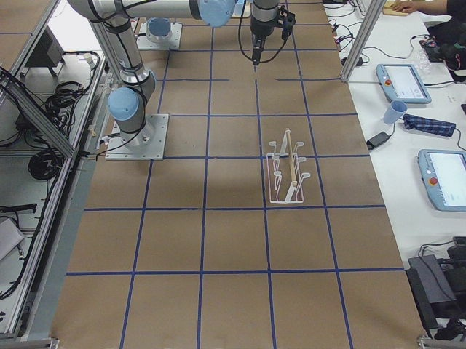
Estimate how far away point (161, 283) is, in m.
0.930
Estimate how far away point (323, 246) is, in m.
0.984
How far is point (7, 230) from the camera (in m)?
1.634
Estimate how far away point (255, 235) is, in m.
1.007
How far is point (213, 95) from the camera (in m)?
1.358
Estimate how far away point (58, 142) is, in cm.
184.3
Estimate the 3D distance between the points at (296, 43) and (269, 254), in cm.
121.5
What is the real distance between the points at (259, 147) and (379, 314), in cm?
74.8
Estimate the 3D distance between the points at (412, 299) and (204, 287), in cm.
69.7
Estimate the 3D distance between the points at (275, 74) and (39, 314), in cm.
194.6
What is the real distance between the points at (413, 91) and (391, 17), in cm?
74.8
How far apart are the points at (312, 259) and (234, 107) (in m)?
0.774
